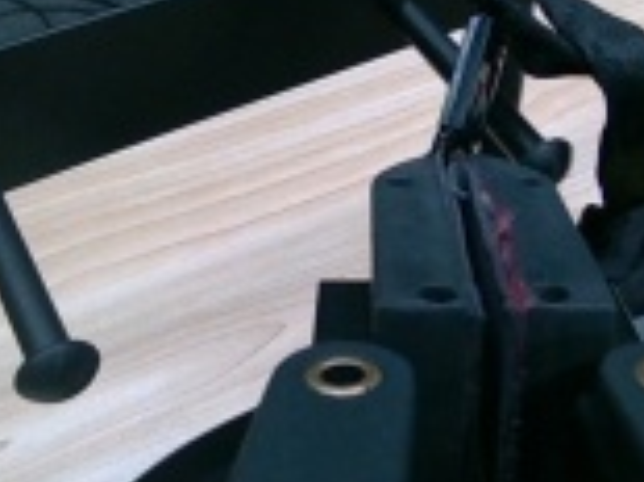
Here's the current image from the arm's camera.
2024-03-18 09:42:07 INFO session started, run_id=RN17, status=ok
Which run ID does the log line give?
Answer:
The log line gives the run ID as RN17.
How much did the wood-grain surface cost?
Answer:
Can't tell from the photo.
I'm checking: the peg at (10, 268) further than 70 mm from the camera? Answer yes or no.
Answer:
Yes.
From this vantage point, how far off is the spot at pixel (184, 139)? (in mm) Leave out the unit.
Answer:
376
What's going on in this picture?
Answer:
A close-up shows dark gripper jaws, one with a reddish smear, near a thin dark shiny object above a pale wood-grain surface, with black rods nearby.
